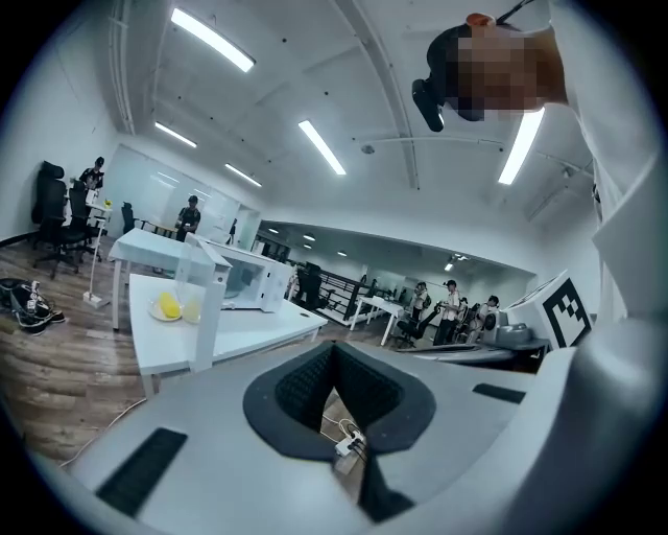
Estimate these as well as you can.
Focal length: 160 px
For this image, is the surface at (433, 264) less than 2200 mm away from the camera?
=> nope
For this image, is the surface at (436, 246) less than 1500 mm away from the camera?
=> nope
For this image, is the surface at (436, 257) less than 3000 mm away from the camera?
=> nope
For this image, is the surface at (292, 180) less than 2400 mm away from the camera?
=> nope
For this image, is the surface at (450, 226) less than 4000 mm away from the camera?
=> yep
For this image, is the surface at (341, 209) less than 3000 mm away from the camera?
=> nope
